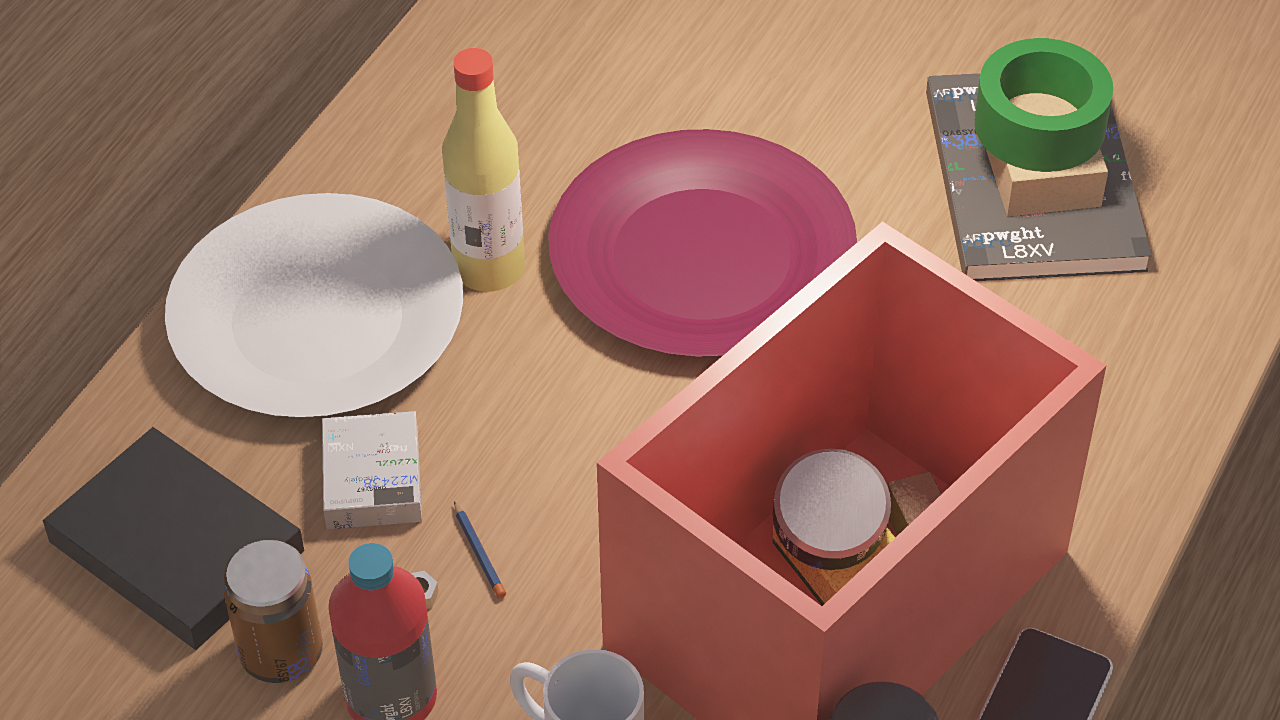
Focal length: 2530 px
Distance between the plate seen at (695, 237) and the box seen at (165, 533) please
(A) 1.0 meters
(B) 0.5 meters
B
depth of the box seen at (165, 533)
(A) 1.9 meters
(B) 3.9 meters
A
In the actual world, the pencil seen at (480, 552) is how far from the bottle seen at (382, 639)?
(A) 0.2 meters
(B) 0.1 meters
A
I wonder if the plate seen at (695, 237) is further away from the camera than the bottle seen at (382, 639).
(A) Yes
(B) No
A
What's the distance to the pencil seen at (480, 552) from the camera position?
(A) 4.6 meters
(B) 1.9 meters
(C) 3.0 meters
B
